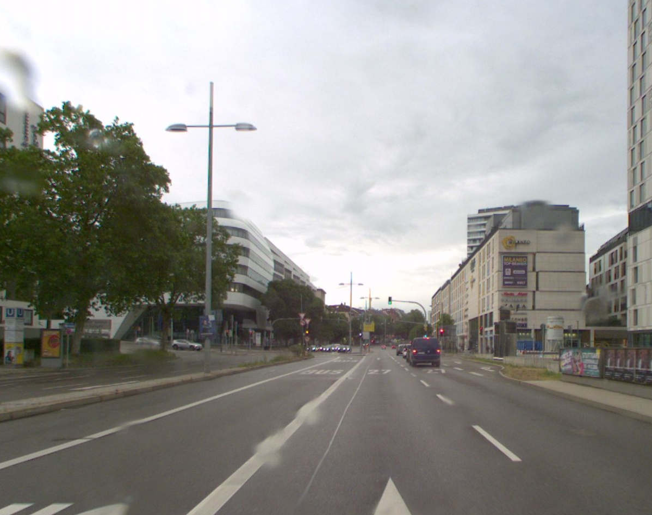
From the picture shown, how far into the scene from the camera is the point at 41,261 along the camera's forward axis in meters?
34.0

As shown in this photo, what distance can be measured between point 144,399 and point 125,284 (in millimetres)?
23927

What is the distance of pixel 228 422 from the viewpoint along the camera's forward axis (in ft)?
34.9

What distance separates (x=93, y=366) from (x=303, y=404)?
29.1m

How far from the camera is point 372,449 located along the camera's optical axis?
747 cm

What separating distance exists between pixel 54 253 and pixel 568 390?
3012 cm

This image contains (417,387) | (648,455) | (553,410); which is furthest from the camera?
(417,387)

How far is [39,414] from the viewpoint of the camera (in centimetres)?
1248

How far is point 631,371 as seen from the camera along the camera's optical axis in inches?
508

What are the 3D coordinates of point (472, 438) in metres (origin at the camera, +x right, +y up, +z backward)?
(2.43, -2.94, -8.21)

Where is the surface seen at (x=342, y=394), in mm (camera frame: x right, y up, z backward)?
(530, -4108, -15510)

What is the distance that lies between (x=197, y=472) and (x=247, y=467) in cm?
62

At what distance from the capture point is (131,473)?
21.2 feet

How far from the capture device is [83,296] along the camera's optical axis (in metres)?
36.7

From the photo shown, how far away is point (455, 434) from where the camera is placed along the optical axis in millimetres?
8509

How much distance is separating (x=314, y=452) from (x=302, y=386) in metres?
11.3

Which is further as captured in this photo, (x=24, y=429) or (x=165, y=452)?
(x=24, y=429)

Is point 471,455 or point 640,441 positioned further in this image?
point 640,441

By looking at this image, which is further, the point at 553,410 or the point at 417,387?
the point at 417,387

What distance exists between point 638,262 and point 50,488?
7808cm

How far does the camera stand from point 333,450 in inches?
297

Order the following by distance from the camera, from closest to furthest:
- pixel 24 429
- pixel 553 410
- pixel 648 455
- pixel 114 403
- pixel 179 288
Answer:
pixel 648 455
pixel 24 429
pixel 553 410
pixel 114 403
pixel 179 288

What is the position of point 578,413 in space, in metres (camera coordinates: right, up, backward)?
(5.54, -3.35, -10.74)
